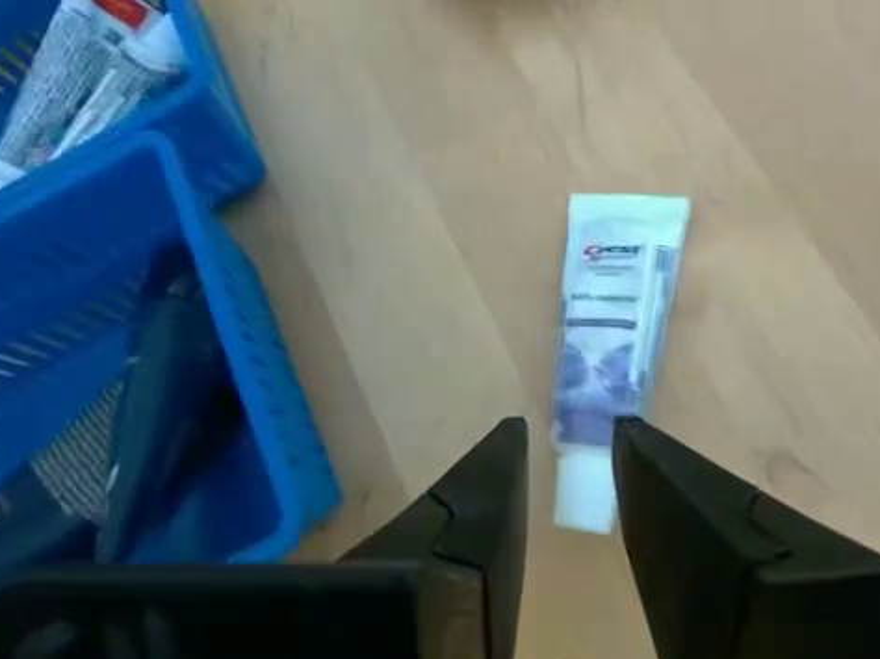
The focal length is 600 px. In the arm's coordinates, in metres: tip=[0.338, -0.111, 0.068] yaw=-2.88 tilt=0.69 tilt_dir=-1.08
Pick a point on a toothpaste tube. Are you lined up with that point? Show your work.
Toothpaste tube: at (628, 229)
Spot straight below the gripper: (584, 464)
Offset right in the image ≈ 0.014 m
Offset up in the image ≈ 0.070 m
Image right, in the arm's axes = (cos(yaw), sin(yaw)) = (cos(-2.88), sin(-2.88)) = (-0.966, -0.259)
Image up, in the arm's axes = (-sin(yaw), cos(yaw)) = (0.259, -0.966)
Move = offset right × image right + offset up × image up = 0.014 × (-0.966, -0.259) + 0.070 × (0.259, -0.966) = (0.005, -0.071) m
New position = tip + move = (0.338, -0.111) + (0.005, -0.071) = (0.343, -0.182) m
Distance to move = √(0.005² + (-0.071)²) = 0.071 m
Lined up (within 0.02 m)? 0.071 ≥ 0.02, so no
